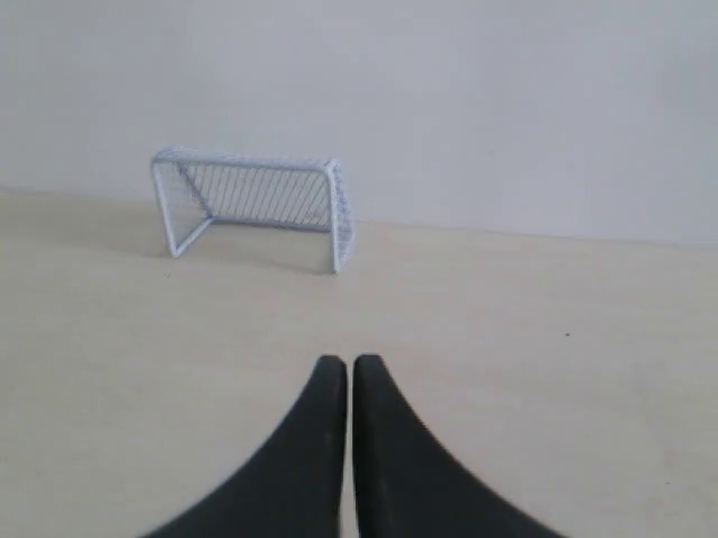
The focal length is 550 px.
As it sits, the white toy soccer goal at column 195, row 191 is 5 inches tall.
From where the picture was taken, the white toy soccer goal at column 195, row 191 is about 26 inches away.
